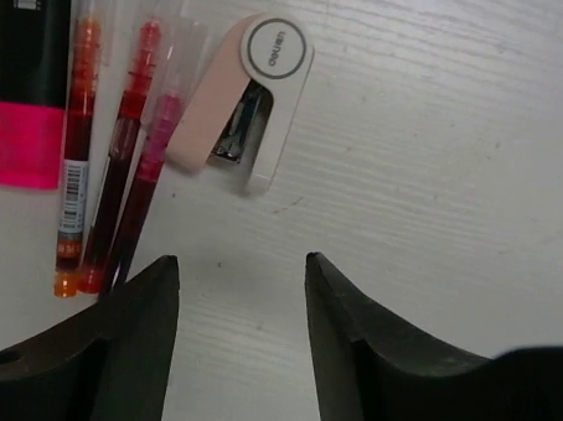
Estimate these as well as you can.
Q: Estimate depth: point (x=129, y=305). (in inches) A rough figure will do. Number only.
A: 4
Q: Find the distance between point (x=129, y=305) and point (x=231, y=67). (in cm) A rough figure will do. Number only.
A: 10
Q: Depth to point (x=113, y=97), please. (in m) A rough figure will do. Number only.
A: 0.19
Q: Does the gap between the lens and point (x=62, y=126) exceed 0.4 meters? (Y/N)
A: N
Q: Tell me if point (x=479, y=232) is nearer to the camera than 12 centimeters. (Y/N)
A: N
